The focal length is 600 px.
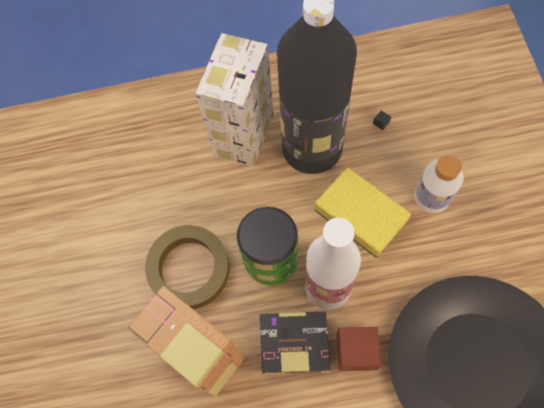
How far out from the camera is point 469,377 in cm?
74.8

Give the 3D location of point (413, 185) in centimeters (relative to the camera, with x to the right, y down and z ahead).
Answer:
(19.8, -2.7, 84.8)

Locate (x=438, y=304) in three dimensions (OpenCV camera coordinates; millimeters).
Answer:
(212, 129, 775)

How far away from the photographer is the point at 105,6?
1948 mm

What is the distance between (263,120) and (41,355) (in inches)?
17.32

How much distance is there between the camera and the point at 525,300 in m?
0.769

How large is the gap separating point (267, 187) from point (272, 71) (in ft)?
0.644

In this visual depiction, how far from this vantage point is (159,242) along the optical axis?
807 millimetres

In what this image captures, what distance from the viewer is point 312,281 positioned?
694 millimetres

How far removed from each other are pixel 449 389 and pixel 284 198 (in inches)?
12.83

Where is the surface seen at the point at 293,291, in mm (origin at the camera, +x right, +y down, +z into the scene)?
(29, 117, 799)

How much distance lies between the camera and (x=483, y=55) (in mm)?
919

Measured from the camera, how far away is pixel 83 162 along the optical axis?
883mm

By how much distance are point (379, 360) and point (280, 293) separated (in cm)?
15.7

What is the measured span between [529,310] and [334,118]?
34.5 centimetres

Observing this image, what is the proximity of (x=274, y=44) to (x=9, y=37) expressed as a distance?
34.50 inches

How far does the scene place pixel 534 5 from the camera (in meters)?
1.869

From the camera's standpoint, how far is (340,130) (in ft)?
2.519
